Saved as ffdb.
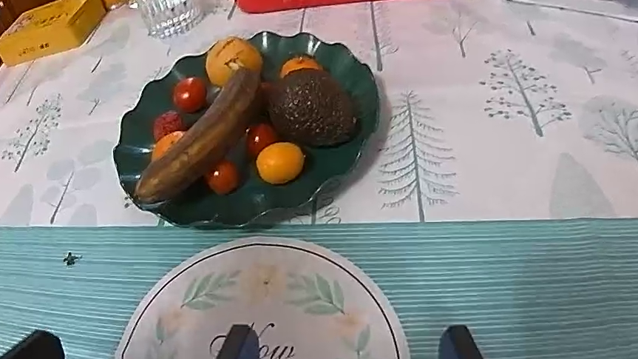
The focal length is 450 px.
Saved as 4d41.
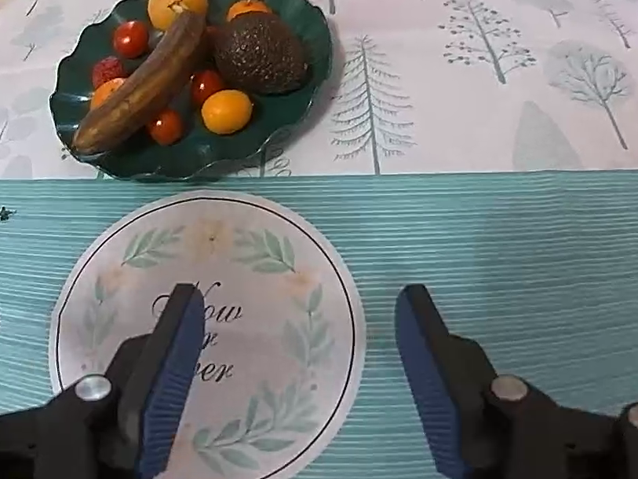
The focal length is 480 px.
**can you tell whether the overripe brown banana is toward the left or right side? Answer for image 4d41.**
left

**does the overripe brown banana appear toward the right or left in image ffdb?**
left

